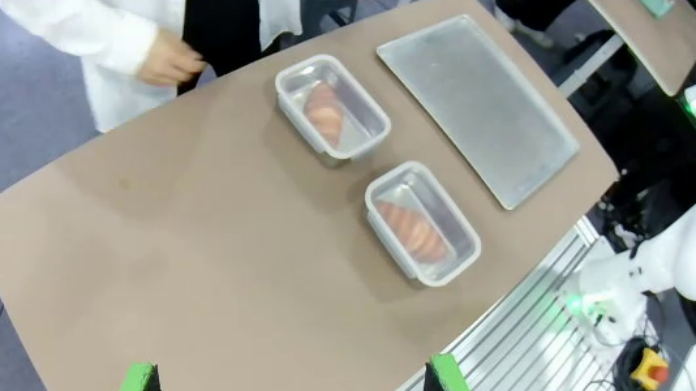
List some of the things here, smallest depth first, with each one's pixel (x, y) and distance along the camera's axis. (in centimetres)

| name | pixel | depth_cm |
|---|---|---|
| croissant | [411, 228] | 75.5 |
| clear plastic container | [411, 185] | 77.7 |
| clear plastic container | [366, 124] | 79.9 |
| croissant | [323, 108] | 80.9 |
| gray rectangular tray | [495, 117] | 89.0 |

